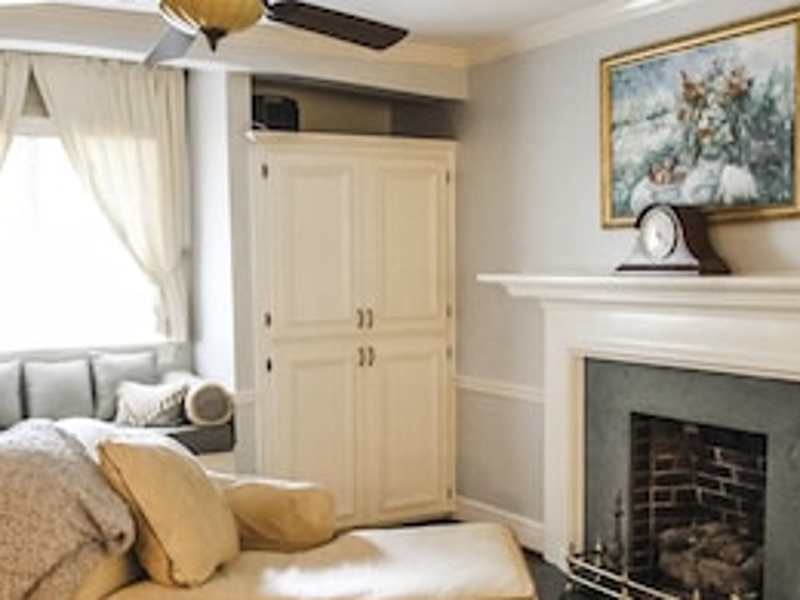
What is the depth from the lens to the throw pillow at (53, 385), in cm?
471.5
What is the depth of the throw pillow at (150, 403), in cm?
471.7
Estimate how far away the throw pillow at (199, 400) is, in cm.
466.4
